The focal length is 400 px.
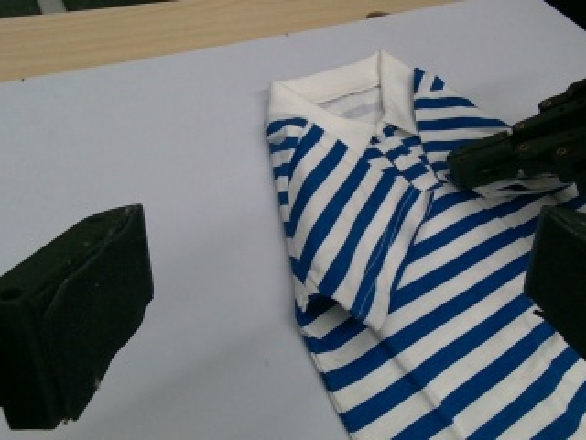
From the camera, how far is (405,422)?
0.601ft

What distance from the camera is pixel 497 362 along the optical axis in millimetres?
209

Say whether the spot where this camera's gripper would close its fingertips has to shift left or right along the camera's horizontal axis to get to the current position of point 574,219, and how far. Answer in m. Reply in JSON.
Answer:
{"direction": "right", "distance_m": 0.044}

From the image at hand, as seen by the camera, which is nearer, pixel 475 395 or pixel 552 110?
pixel 475 395

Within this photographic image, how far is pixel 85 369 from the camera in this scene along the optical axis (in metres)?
0.068

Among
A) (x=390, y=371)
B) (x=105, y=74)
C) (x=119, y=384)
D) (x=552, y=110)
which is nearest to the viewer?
(x=119, y=384)

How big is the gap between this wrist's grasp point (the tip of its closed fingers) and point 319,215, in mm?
104

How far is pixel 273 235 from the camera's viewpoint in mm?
229

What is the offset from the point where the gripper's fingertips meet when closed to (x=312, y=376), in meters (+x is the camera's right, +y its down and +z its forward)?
(-0.006, 0.067, 0.076)

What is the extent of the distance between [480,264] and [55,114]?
0.914ft

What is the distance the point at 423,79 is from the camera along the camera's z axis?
30.8 centimetres

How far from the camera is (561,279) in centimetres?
8.0

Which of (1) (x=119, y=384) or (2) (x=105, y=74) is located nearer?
(1) (x=119, y=384)

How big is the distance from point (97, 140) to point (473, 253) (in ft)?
0.794

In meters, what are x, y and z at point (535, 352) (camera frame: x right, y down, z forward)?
(0.136, 0.075, 0.215)

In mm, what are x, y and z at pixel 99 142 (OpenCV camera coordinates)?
(-115, -47, 244)

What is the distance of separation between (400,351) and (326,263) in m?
0.060

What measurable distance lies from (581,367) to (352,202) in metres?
0.163

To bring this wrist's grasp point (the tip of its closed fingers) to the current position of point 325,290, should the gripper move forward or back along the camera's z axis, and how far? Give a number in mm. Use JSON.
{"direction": "forward", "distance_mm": 77}

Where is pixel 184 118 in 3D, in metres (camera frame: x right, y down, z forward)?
(-0.072, -0.067, 0.267)

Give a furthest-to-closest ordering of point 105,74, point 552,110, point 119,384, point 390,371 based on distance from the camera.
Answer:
point 105,74 > point 552,110 > point 390,371 > point 119,384

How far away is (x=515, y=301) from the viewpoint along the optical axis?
9.19 inches

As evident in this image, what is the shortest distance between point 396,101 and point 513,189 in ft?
0.359

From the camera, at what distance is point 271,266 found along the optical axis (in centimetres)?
21.8

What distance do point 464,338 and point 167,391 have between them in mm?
154

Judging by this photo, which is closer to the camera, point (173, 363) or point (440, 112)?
point (173, 363)

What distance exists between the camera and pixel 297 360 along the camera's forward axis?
19.2 cm
